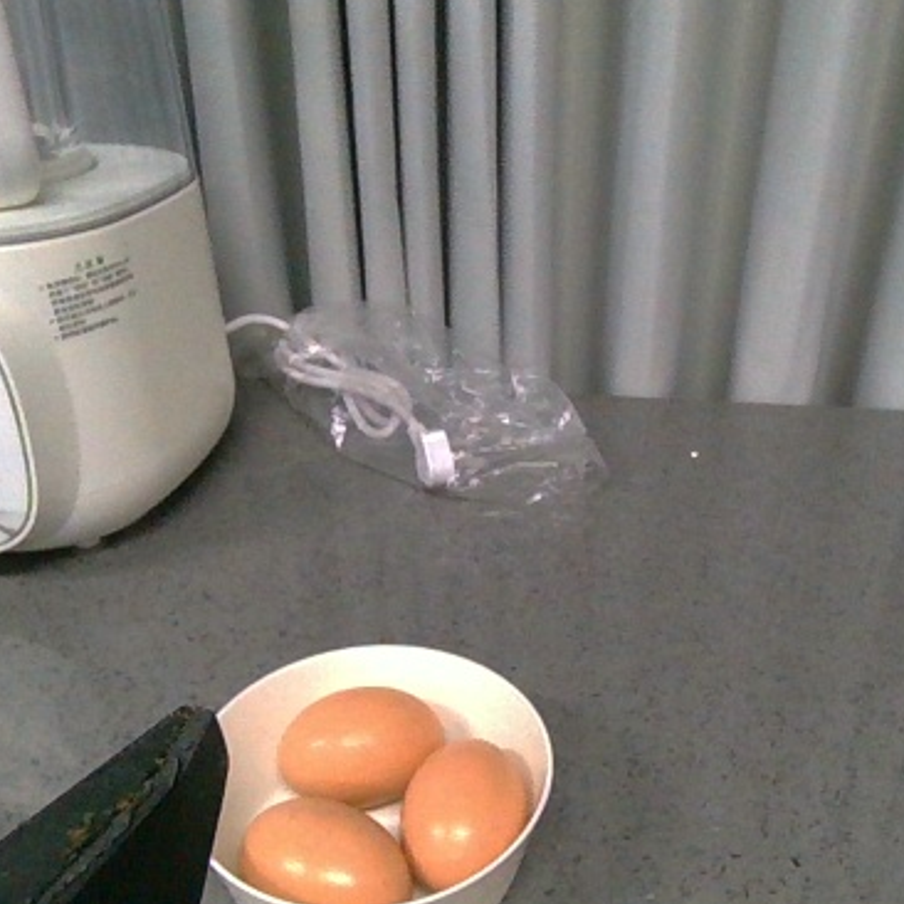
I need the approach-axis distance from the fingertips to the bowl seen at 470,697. About 208 millimetres along the axis.
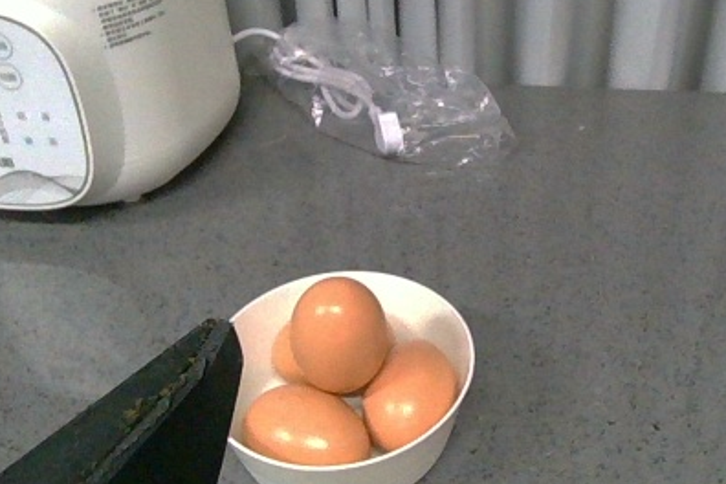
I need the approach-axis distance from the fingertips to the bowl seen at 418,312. About 209 millimetres along the axis.
